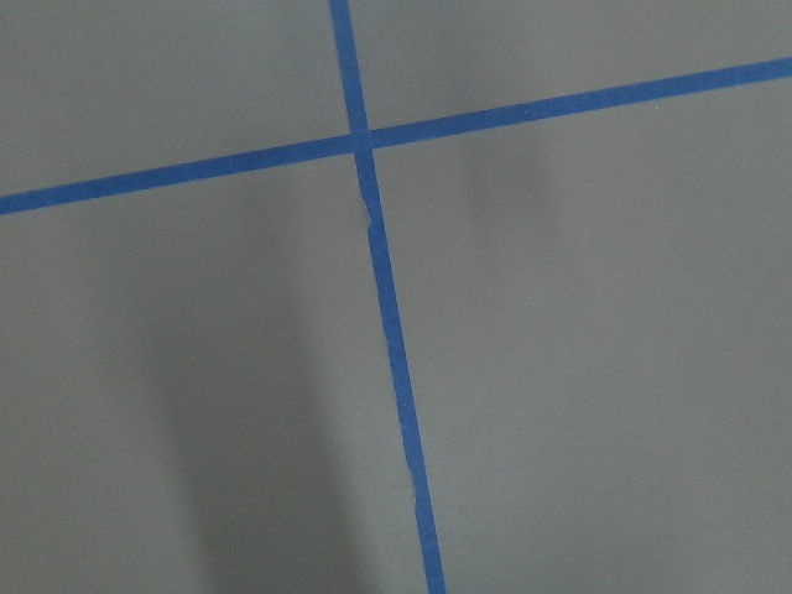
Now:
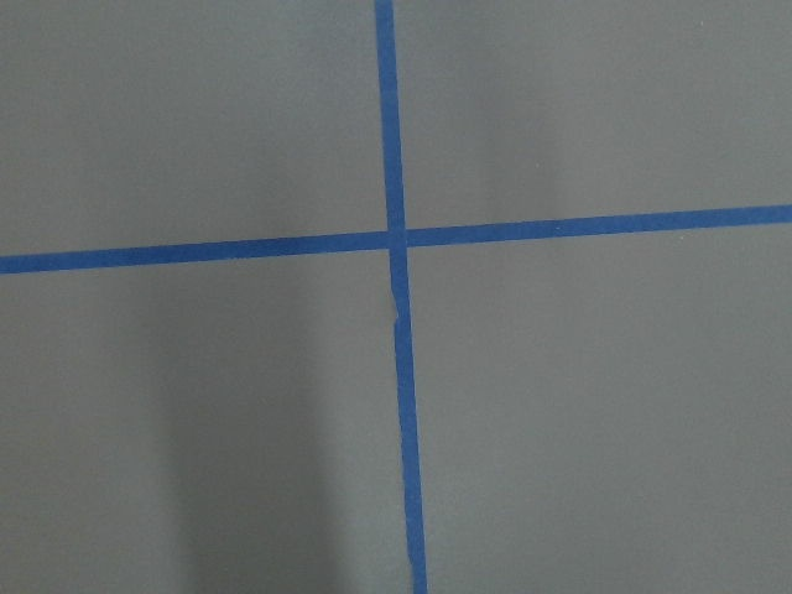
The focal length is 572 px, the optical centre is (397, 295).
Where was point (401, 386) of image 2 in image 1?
[382, 294]
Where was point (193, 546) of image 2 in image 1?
[191, 476]
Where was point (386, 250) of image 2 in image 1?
[351, 154]
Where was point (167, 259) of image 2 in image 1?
[129, 187]
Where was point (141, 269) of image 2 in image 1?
[104, 201]
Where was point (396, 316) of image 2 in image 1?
[369, 222]
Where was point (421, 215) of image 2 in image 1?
[383, 114]
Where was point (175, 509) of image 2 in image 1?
[168, 441]
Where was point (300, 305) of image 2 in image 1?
[269, 220]
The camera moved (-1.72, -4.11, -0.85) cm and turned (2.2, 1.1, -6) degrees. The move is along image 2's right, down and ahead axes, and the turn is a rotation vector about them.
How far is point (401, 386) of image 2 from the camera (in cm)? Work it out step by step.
Same point in image 1: (382, 294)
Lens distortion: small
Corrected for the turn = (382, 294) rotated by (-2.2, -1.1, 6) degrees = (370, 314)
Parallax in y = 314 - 386 = -72 px
Pixels from centre = 314 - 295 = 19 px
Depth = (focal length · move down - pixels from centre · move ahead) / parallax = (572 · (-4.11) - 19 · (-0.85)) / (-72) = (-2350.92 - (-16.15)) / (-72) = -2334.77 / (-72) = 32.4 cm
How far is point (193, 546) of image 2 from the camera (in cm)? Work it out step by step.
Same point in image 1: (191, 476)
Lens distortion: small
Corrected for the turn = (191, 476) rotated by (-2.2, -1.1, 6) degrees = (157, 478)
Parallax in y = 478 - 546 = -68 px
Pixels from centre = 478 - 295 = 183 px
Depth = (focal length · move down - pixels from centre · move ahead) / parallax = (572 · (-4.11) - 183 · (-0.85)) / (-68) = (-2350.92 - (-155.55)) / (-68) = -2195.37 / (-68) = 32.3 cm
